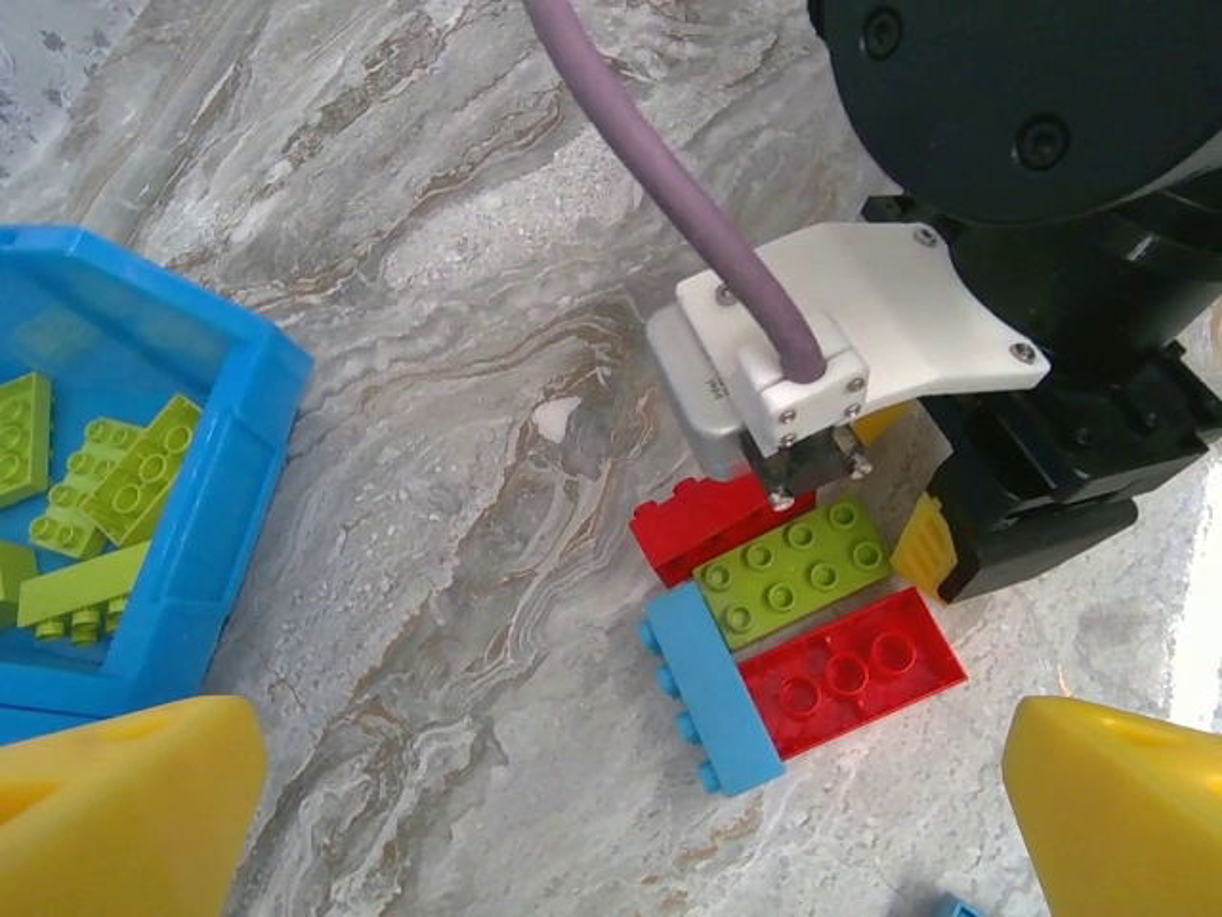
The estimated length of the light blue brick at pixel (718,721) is 0.06 metres.
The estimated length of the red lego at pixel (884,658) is 0.06 metres.
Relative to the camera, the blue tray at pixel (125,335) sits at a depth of 0.30 metres.
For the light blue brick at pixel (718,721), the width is 0.02 metres.
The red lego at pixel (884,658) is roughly 0.03 metres across.
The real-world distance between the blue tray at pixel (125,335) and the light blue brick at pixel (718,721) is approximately 0.28 metres.
